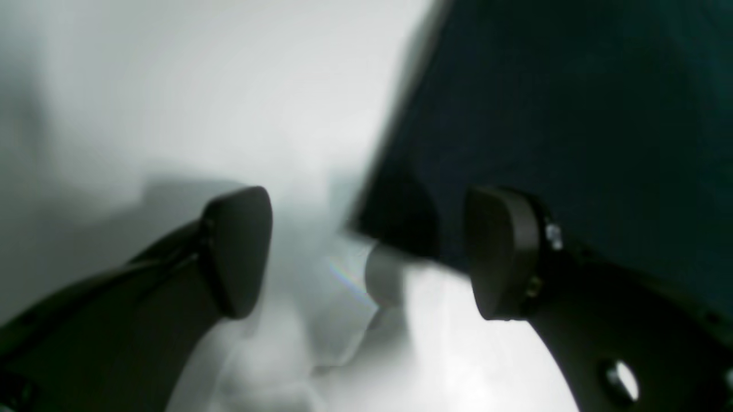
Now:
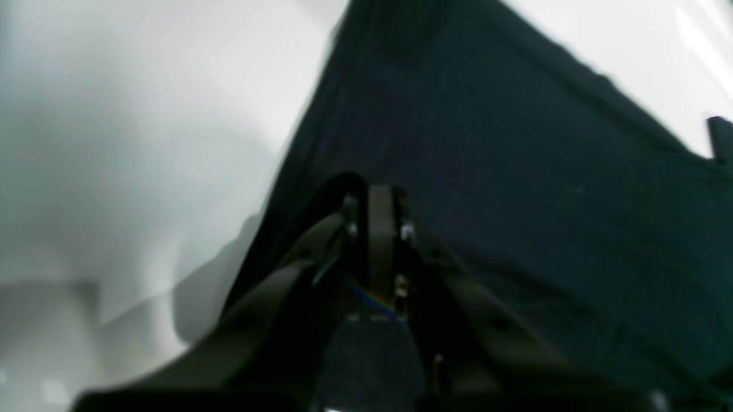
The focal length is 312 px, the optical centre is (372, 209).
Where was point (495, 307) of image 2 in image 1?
on the gripper
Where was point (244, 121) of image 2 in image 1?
out of view
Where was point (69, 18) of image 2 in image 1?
out of view
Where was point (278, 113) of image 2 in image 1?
out of view
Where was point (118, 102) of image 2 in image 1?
out of view
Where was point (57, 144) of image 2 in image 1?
out of view
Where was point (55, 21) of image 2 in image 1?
out of view
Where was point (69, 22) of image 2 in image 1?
out of view
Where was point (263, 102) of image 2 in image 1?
out of view
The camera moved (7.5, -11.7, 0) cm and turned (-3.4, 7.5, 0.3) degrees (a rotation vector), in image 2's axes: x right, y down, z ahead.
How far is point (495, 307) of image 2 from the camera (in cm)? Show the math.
Match in image 1: it moves with the camera, so can't triangulate
Depth ~ 6.6 cm
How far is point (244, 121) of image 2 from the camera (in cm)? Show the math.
Match in image 1: out of view, so can't triangulate
Depth ~ 16.4 cm
